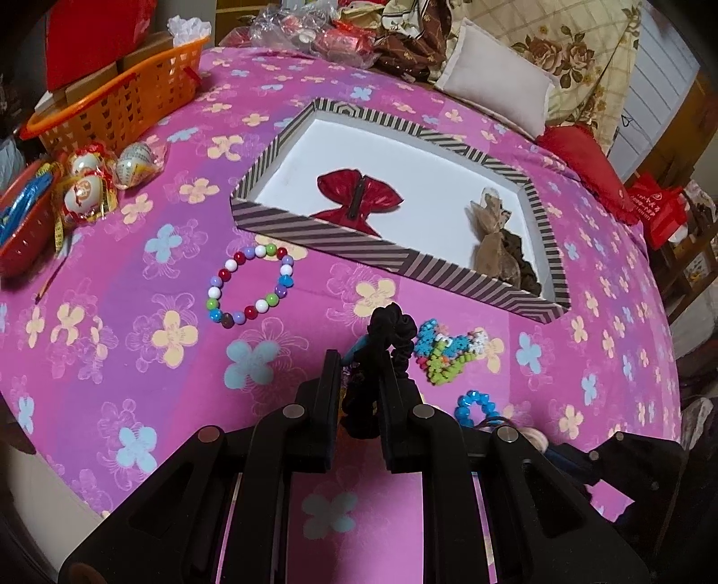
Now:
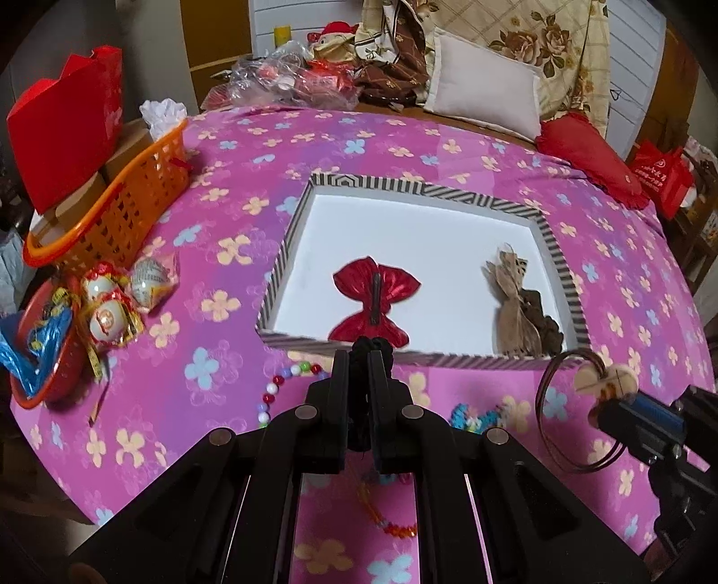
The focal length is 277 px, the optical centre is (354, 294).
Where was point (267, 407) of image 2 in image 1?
[221, 283]
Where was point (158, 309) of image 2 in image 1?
[135, 190]
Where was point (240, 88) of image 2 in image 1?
[263, 30]
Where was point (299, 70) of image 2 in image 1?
[323, 26]
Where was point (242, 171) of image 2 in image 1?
[248, 93]
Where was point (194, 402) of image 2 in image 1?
[146, 275]
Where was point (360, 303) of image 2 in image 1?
[340, 205]
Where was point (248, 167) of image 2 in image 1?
[255, 91]
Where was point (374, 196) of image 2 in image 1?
[371, 129]
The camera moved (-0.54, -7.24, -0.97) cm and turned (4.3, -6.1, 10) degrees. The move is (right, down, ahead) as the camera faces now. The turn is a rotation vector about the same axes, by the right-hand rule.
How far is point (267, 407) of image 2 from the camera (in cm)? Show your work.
In image 1: (221, 283)
Lens distortion: too large to triangulate
Estimated depth ~ 20.9 cm
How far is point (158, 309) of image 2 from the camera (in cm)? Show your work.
In image 1: (135, 190)
Lens distortion: too large to triangulate
Estimated depth ~ 26.1 cm
